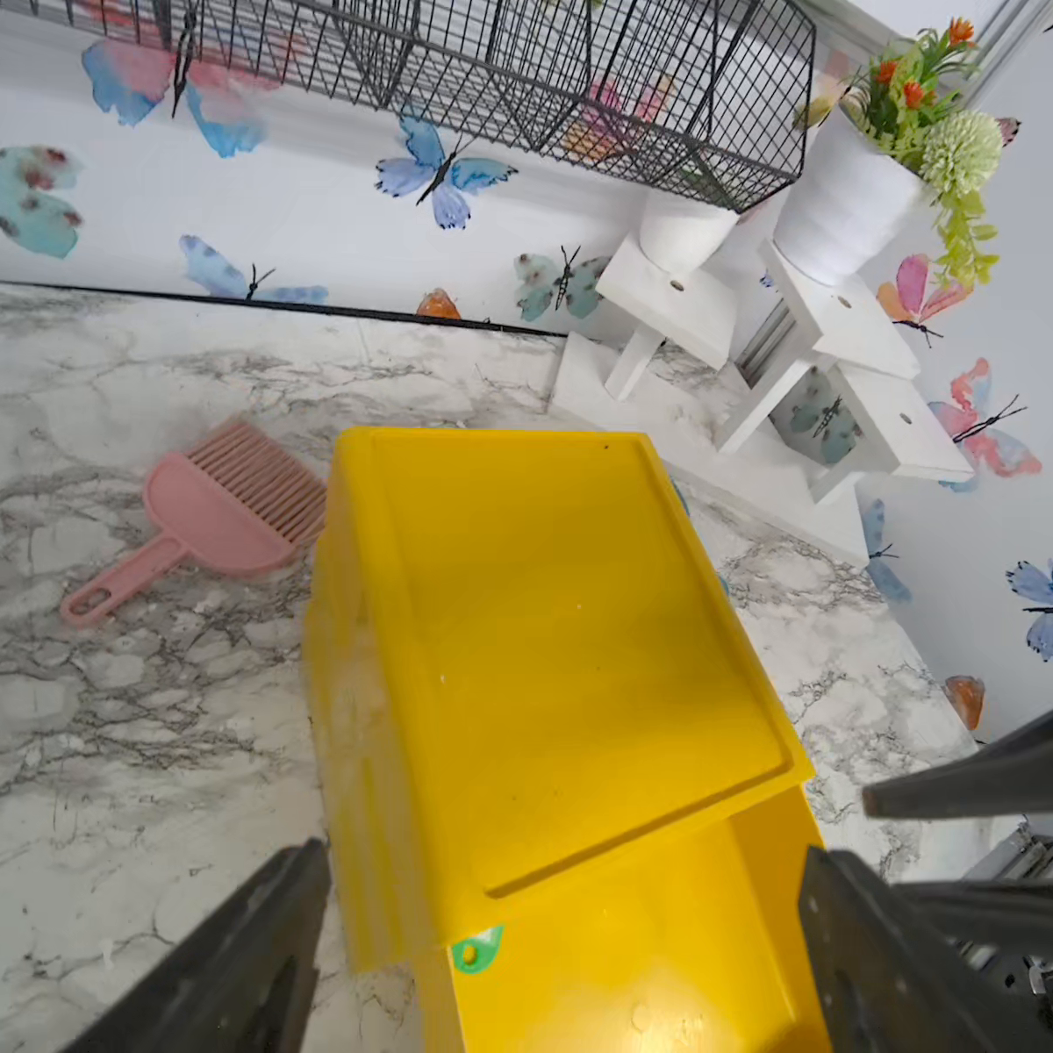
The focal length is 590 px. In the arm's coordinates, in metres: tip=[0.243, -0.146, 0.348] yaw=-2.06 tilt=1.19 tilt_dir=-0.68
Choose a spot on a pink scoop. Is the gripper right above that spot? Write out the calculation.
Pink scoop: at (229, 512)
Spot straight below the gripper: (316, 997)
Gap right in the picture ≈ -0.134 m
Gap up in the picture ≈ 0.277 m
Picture right, in the arm's axes = (cos(yaw), sin(yaw)) = (cos(-2.06), sin(-2.06)) = (-0.470, -0.883)
Picture up, in the arm's axes = (-sin(yaw), cos(yaw)) = (0.883, -0.470)
Move = gap right × picture right + gap up × picture up = -0.134 × (-0.470, -0.883) + 0.277 × (0.883, -0.470) = (0.308, -0.012) m
Goal = tip + move = (0.243, -0.146) + (0.308, -0.012) = (0.551, -0.158) m
Length of the move = √(0.308² + (-0.012)²) = 0.308 m
Lined up (within 0.02 m)? 0.308 ≥ 0.02, so no
